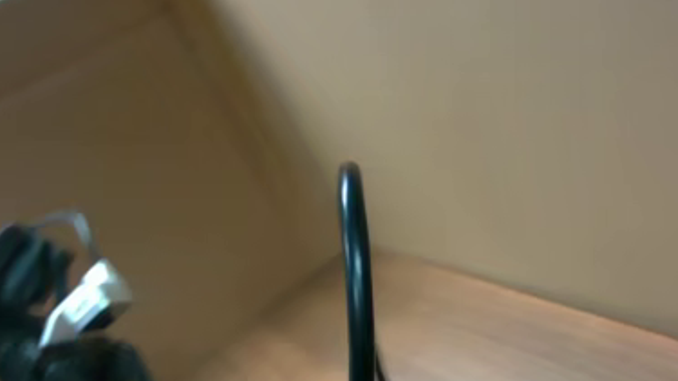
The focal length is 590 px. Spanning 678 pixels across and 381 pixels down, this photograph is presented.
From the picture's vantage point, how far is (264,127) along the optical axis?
47.86 inches

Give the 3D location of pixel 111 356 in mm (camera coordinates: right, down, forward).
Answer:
(-206, 151, 532)

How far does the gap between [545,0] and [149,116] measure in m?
0.769

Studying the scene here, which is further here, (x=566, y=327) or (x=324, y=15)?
(x=324, y=15)

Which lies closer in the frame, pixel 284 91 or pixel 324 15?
pixel 324 15

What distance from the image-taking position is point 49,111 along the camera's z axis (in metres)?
1.027

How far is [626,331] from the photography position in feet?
2.377

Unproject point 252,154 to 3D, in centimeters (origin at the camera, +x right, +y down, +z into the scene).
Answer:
(-17.5, -7.3, 120.6)

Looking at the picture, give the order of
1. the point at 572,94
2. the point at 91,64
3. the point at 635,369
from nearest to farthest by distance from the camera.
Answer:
the point at 572,94 → the point at 635,369 → the point at 91,64

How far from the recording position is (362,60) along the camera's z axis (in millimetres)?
895

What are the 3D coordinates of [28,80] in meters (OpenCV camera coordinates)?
(-0.527, -0.187, 1.011)

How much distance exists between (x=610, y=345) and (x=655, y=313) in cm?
6.7

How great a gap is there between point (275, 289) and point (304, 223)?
0.509ft

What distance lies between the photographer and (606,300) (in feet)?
2.485

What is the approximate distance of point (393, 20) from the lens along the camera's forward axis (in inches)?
30.71

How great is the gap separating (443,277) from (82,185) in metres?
0.663

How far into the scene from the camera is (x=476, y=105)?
0.744 metres

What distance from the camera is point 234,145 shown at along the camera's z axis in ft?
3.889

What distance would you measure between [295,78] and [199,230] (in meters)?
0.351

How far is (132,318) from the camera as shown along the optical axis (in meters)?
1.108

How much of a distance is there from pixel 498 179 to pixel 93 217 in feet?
2.349

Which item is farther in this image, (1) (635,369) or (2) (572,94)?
(1) (635,369)

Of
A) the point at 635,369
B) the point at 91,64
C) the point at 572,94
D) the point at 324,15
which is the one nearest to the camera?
the point at 572,94
